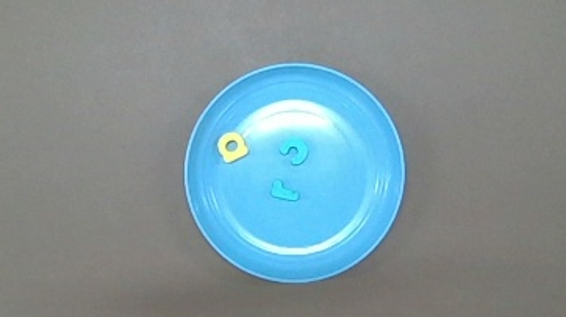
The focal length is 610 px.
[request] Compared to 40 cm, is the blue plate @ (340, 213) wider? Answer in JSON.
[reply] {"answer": false}
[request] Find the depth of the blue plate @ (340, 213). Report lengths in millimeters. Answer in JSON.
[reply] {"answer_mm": 565}
